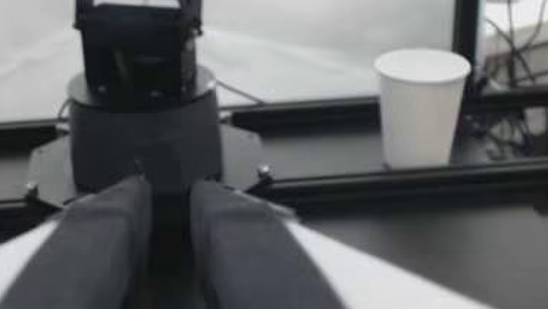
width of the cup near 419,80	6.2 cm
the cup near 419,80 observed depth	73.6 cm
